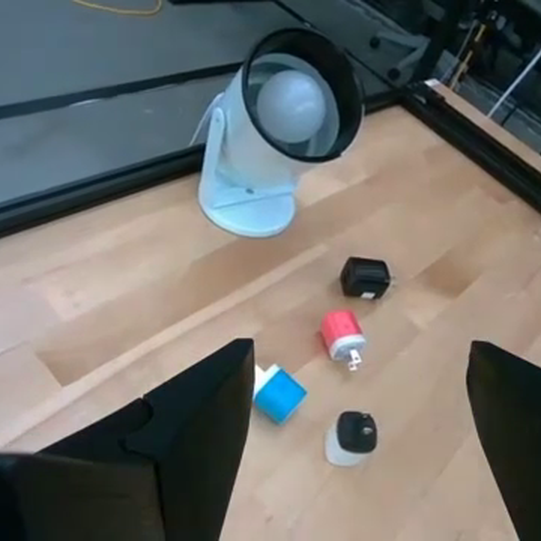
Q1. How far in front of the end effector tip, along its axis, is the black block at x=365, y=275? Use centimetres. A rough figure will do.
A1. ~35 centimetres

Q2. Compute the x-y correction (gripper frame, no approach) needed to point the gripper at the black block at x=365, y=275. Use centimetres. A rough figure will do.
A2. Right by 4 centimetres, down by 11 centimetres

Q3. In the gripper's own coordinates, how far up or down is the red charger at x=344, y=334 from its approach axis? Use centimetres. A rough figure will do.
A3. Down by 14 centimetres

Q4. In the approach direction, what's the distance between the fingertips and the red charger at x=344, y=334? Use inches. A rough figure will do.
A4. ~11 inches

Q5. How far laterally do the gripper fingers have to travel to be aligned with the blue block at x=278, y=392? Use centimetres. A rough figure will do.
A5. Left by 4 centimetres

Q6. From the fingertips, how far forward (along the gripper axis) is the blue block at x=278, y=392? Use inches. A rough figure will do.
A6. ~8 inches

